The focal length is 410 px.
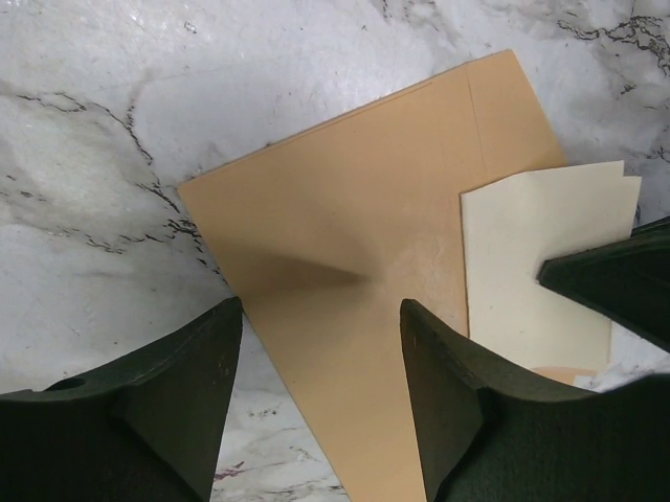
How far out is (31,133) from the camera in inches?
4.49

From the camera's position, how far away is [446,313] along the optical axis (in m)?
0.183

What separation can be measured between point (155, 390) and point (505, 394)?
0.207 ft

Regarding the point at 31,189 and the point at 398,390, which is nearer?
the point at 31,189

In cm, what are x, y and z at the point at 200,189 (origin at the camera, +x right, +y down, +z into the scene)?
(-4.5, -2.2, 13.3)

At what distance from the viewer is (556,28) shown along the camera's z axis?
15.2 cm

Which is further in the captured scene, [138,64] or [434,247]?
[434,247]

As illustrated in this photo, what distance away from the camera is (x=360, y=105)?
0.459 feet

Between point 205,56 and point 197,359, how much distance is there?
0.284ft

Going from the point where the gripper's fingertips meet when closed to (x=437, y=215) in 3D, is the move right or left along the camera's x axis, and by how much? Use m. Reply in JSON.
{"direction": "right", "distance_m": 0.046}

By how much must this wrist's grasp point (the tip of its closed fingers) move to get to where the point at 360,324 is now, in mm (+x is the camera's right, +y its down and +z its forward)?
(16, 10, 21)

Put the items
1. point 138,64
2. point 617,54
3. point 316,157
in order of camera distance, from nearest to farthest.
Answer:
1. point 138,64
2. point 316,157
3. point 617,54

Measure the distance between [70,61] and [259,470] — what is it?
17.3 cm

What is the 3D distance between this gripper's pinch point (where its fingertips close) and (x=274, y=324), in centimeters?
2.2

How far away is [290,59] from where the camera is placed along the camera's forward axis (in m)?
0.128

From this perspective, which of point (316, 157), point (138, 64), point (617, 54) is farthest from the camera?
point (617, 54)

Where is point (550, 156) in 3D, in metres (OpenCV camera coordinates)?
(0.089, -0.042, 0.171)

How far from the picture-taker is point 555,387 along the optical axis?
0.231 feet

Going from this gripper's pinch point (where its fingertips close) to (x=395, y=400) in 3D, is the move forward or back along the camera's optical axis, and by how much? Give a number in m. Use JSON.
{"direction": "forward", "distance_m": 0.043}

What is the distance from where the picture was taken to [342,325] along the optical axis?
0.168 metres

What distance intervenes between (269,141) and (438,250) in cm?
8.0

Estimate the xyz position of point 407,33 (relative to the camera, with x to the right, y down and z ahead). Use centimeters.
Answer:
(2.3, -7.4, 13.6)

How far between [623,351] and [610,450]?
25.0 centimetres

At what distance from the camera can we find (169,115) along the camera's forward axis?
12.3 centimetres

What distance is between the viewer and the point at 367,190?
0.150 m

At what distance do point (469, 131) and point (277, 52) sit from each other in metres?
0.075

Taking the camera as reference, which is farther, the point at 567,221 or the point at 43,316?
the point at 567,221
